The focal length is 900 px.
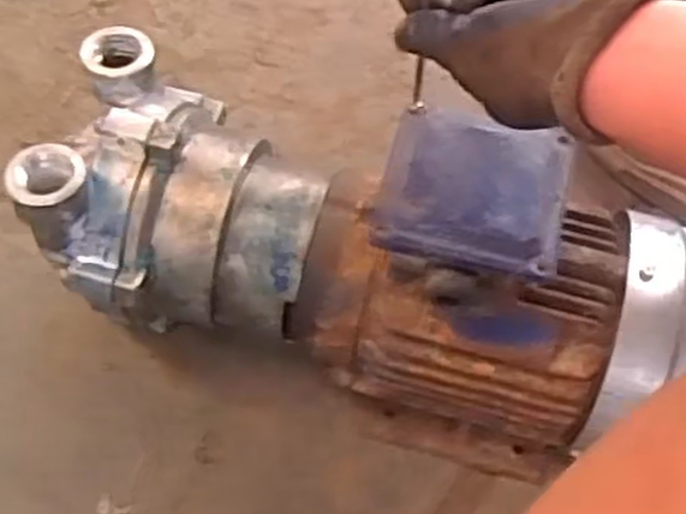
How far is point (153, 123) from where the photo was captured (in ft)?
1.899

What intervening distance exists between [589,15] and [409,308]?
23.2 centimetres

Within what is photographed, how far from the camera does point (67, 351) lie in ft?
2.292

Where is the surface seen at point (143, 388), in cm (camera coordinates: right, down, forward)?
(-15.0, 9.9, 68.2)

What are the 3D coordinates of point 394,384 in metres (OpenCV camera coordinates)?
(0.035, 0.087, 0.611)

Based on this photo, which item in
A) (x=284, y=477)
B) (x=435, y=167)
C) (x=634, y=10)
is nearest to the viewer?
(x=634, y=10)

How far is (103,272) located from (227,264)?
0.260 feet

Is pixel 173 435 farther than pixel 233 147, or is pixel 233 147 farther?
pixel 173 435

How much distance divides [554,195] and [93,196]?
28.9cm

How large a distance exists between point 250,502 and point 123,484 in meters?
0.093

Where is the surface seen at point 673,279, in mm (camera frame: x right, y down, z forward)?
(209, 14, 563)

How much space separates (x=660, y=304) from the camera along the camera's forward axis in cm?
55.4

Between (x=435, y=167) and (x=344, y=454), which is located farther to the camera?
(x=344, y=454)

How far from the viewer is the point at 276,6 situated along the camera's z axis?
911mm

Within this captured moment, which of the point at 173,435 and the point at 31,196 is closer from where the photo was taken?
the point at 31,196

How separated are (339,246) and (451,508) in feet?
0.718

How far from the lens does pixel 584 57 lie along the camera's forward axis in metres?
0.393

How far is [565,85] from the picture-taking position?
0.398 meters

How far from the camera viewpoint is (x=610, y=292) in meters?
0.559

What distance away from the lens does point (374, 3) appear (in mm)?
928

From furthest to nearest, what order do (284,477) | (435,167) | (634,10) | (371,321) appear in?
(284,477), (371,321), (435,167), (634,10)

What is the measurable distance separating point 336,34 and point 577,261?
0.433 m

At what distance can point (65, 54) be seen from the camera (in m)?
0.842
